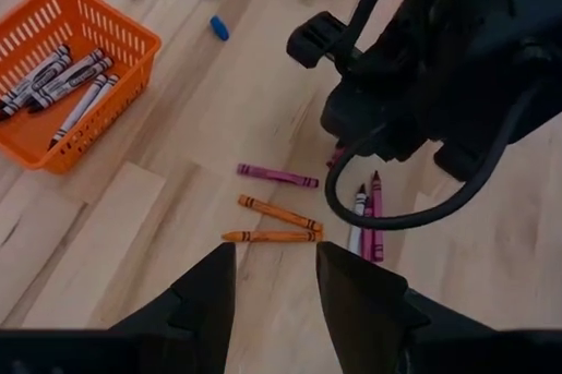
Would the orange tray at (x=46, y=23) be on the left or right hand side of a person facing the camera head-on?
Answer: right
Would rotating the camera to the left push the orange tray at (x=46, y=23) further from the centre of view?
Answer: no
